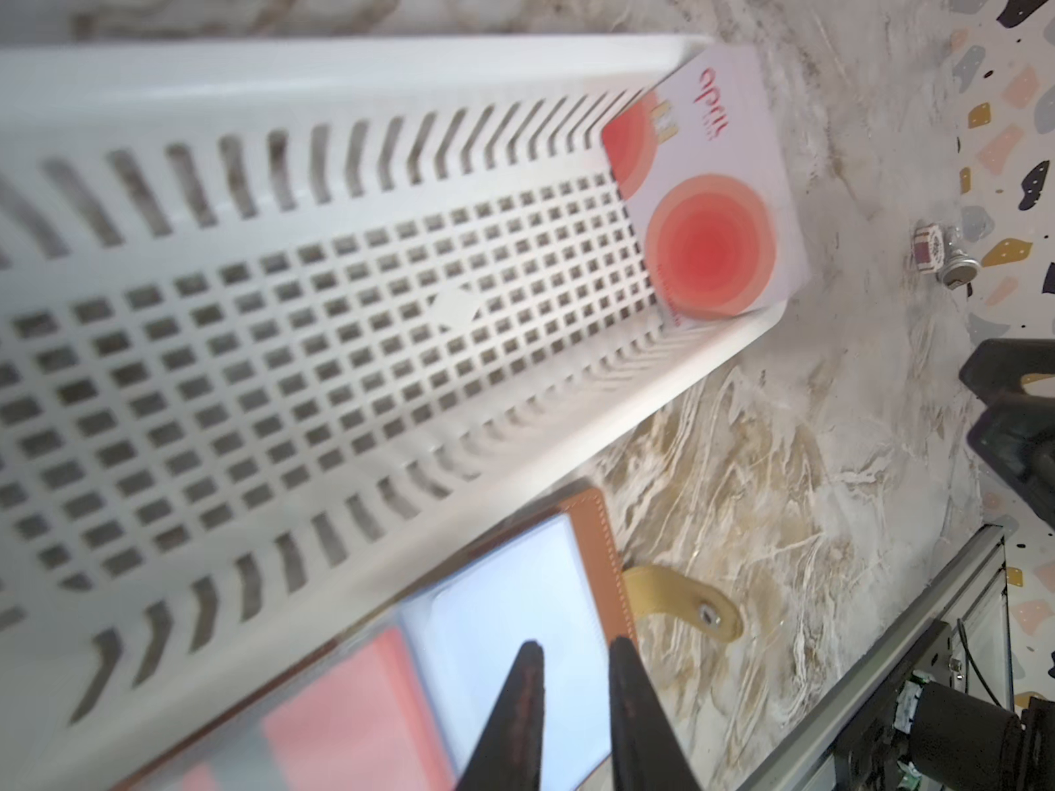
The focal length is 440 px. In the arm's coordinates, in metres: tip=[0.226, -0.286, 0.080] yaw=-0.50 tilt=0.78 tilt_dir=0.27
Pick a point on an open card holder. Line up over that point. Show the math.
Open card holder: pixel (595, 548)
Going straight down, the gripper lands at: (461, 590)
Error right in the image: about 0.057 m
Error up in the image: about 0.005 m
Image right, in the arm's axes = (cos(yaw), sin(yaw)) = (cos(-0.50), sin(-0.50)) = (0.878, -0.479)
Image up, in the arm's axes = (-sin(yaw), cos(yaw)) = (0.479, 0.878)
Move = error right * image right + error up * image up = 0.057 * (0.878, -0.479) + 0.005 * (0.479, 0.878) = (0.052, -0.023) m
Target = tip + move = (0.226, -0.286) + (0.052, -0.023) = (0.278, -0.309) m
Length of the move = sqrt(0.052^2 + (-0.023)^2) = 0.057 m
Lined up to begin with (within 0.02 m)? 0.057 >= 0.02, so no
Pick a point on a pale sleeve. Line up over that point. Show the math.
Pale sleeve: pixel (500, 603)
Going straight down, the gripper lands at: (461, 590)
Error right in the image: about 0.014 m
Error up in the image: about -0.007 m
Image right, in the arm's axes = (cos(yaw), sin(yaw)) = (cos(-0.50), sin(-0.50)) = (0.878, -0.479)
Image up, in the arm's axes = (-sin(yaw), cos(yaw)) = (0.479, 0.878)
Move = error right * image right + error up * image up = 0.014 * (0.878, -0.479) + (-0.007) * (0.479, 0.878) = (0.009, -0.013) m
Target = tip + move = (0.226, -0.286) + (0.009, -0.013) = (0.235, -0.299) m
Length of the move = sqrt(0.009^2 + (-0.013)^2) = 0.016 m
Lined up to begin with (within 0.02 m)? 0.016 < 0.02, so yes
